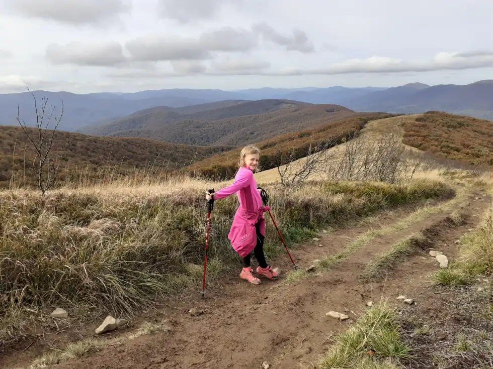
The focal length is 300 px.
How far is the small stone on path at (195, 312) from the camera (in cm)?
380.5
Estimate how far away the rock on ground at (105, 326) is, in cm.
327.1
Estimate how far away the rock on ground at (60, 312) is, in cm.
331.6
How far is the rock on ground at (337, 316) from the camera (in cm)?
343.4
